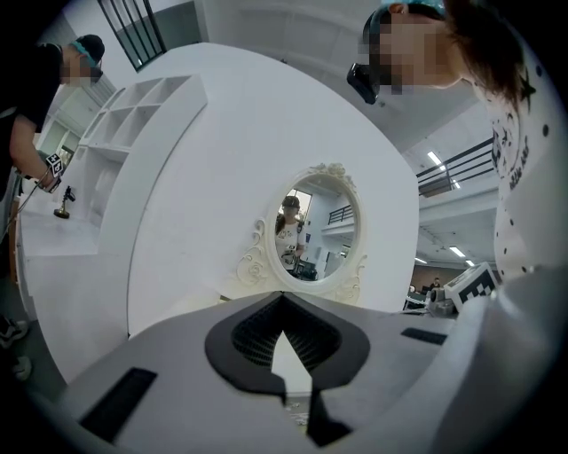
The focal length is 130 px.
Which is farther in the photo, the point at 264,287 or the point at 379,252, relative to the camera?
the point at 379,252

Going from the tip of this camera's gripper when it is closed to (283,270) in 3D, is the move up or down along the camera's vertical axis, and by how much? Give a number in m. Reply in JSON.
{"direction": "down", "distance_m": 0.138}

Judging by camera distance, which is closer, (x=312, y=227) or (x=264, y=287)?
(x=264, y=287)

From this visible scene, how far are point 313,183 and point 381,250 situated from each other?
589 mm

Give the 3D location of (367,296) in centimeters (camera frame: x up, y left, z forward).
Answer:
(-40.6, -49.7, 66.8)

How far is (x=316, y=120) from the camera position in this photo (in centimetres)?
77.5

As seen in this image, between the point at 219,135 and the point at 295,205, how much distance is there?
2.102ft

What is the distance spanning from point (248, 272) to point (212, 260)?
0.668 ft

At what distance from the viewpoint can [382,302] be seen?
27.39 inches

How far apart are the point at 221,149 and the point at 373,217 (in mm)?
1000

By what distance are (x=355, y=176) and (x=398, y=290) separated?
0.86 meters

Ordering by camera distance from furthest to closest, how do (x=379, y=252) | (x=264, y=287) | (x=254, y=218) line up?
1. (x=379, y=252)
2. (x=254, y=218)
3. (x=264, y=287)

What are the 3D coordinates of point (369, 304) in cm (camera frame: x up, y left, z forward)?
(-46.7, -52.3, 67.1)

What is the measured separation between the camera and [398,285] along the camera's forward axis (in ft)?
2.42

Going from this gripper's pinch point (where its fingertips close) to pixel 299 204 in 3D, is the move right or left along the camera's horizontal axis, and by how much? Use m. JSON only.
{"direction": "right", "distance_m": 0.073}

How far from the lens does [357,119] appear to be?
85.3 centimetres

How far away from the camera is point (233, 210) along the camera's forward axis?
648 mm

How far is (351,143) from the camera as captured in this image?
2.617 ft

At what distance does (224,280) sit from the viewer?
0.56m

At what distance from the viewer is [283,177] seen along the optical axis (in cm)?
69.5

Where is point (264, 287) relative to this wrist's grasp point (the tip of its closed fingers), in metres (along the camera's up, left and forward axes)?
(-0.223, 0.099, 0.477)

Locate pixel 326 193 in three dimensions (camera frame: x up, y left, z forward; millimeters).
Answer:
(192, -235, 713)

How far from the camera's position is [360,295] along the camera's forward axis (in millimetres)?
654

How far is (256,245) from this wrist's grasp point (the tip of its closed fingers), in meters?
0.51

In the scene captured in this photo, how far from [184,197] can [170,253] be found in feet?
1.01

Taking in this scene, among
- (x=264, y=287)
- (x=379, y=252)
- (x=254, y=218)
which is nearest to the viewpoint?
(x=264, y=287)
